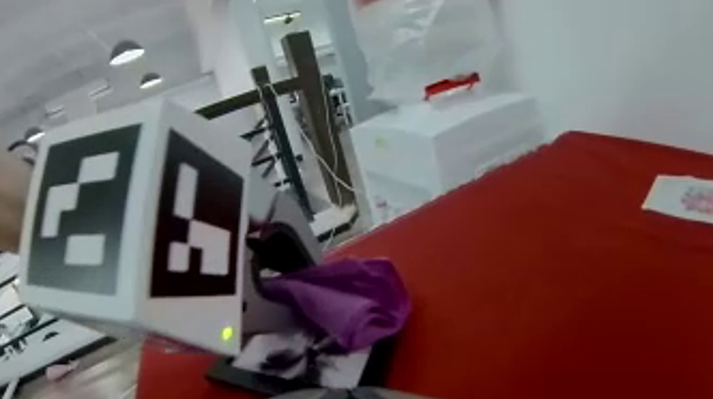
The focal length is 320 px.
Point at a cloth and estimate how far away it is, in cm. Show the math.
Position in the image: (353, 303)
Edges: (326, 262), (350, 351)
Apparent span = sqrt((350 - 326)^2 + (351 - 262)^2) = 92 px
Actual span: about 6.3 cm
Distance from the camera = focal length * actual span / apparent span = 320 * 6.3 / 92 = 21.9 cm
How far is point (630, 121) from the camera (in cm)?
43.8
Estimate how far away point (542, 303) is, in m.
0.242
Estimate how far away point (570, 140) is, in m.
0.515
